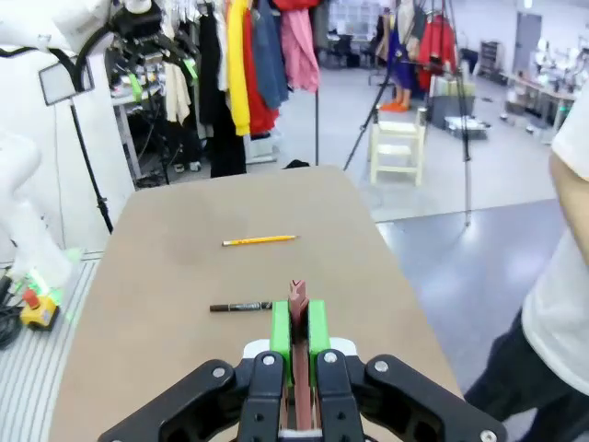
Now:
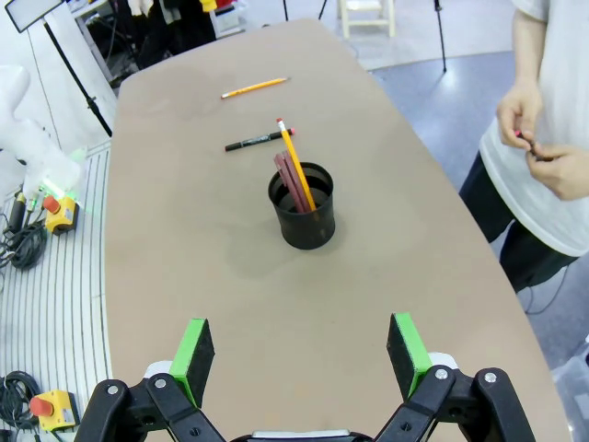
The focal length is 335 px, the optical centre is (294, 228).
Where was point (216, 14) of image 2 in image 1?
[252, 138]
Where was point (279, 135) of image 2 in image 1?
[270, 307]
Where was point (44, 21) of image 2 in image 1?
[71, 102]
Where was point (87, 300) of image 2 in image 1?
[43, 410]
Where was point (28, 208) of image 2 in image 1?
[11, 291]
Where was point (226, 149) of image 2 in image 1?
[211, 309]
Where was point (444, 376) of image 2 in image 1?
on the gripper
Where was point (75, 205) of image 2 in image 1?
[56, 308]
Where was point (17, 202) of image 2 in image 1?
[5, 276]
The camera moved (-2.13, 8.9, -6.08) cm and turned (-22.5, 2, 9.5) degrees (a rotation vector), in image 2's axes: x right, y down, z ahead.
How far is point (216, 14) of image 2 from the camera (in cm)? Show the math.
Same point in image 1: (252, 138)
Lens distortion: too large to triangulate
Estimated depth: about 262.9 cm
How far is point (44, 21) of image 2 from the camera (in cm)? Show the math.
Same point in image 1: (71, 102)
Lens distortion: too large to triangulate
Estimated depth: about 66.8 cm
